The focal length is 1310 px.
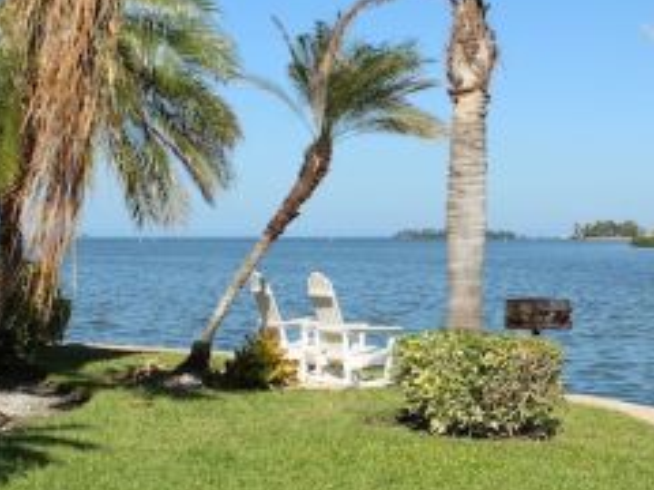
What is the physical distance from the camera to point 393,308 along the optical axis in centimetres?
4804

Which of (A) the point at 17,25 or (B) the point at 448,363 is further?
(B) the point at 448,363

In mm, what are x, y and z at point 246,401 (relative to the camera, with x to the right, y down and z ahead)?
(-820, 1625, 13747)

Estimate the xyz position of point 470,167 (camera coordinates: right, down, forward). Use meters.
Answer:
(1.45, -0.79, 13.26)

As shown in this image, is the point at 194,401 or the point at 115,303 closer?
the point at 194,401

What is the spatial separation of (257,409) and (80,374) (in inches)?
149

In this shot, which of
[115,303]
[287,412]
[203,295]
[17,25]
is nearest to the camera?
[17,25]

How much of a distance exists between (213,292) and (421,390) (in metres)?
52.3

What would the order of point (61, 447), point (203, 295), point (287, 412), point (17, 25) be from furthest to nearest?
1. point (203, 295)
2. point (287, 412)
3. point (61, 447)
4. point (17, 25)

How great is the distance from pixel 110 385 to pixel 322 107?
475 cm

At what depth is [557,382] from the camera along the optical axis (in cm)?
1175

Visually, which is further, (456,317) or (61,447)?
(456,317)

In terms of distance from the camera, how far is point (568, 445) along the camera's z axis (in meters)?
11.0

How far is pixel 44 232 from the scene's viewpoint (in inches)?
365

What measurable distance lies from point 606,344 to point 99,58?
24013 mm

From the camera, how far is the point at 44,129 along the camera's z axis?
8674 millimetres

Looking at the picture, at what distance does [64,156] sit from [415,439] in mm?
3933

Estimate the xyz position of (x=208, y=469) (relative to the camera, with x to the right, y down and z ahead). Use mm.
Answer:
(-830, 1595, 9427)

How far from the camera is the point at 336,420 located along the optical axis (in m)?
12.3

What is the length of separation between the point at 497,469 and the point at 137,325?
28.1m

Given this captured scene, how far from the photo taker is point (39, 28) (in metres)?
8.71

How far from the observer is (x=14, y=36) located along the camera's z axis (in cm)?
892

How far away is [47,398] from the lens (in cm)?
1350
